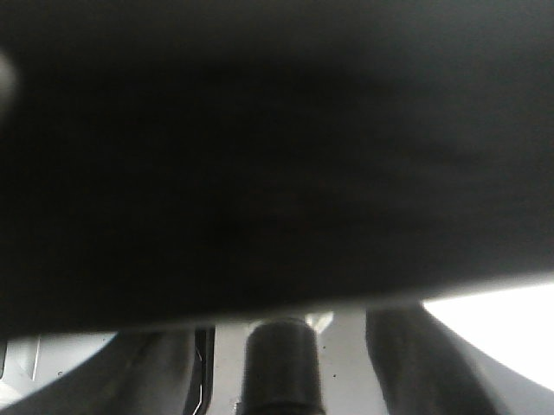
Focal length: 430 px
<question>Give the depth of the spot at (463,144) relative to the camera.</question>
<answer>0.204 m</answer>
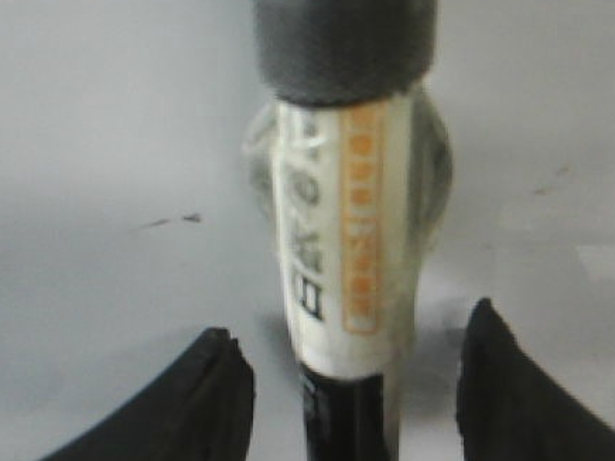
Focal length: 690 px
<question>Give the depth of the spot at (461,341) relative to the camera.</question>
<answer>0.129 m</answer>
